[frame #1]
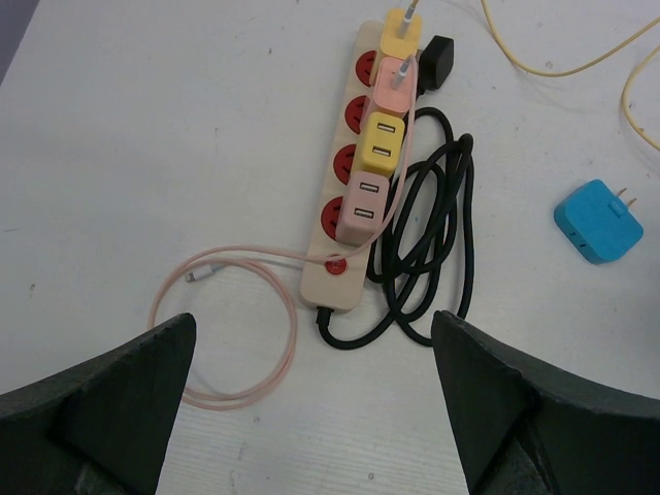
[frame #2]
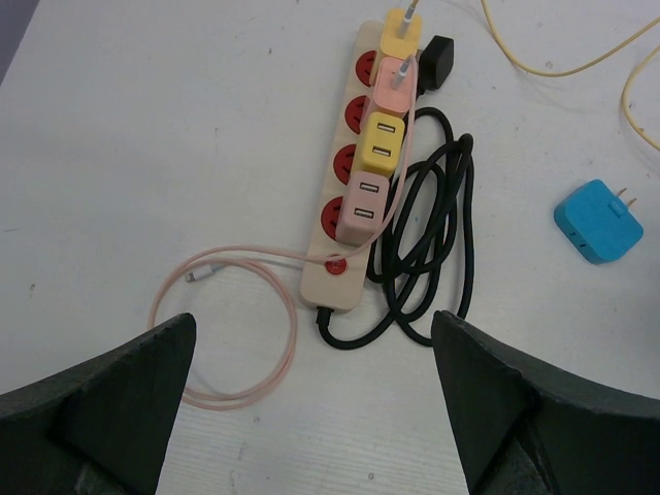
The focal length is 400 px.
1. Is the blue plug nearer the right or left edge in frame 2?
right
